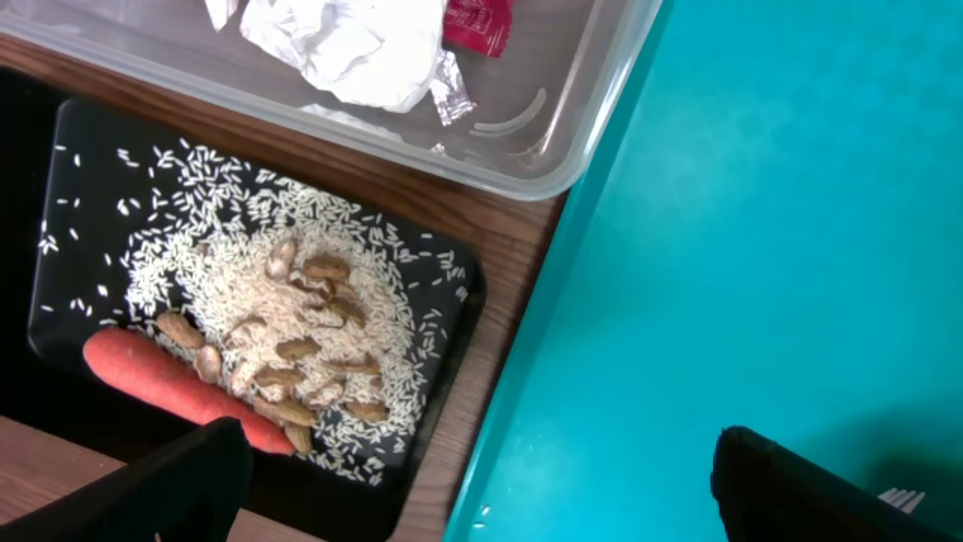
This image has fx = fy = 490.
1. Which is closest to the pincers, the shallow black rectangular tray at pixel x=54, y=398 or the orange carrot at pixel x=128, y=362?
orange carrot
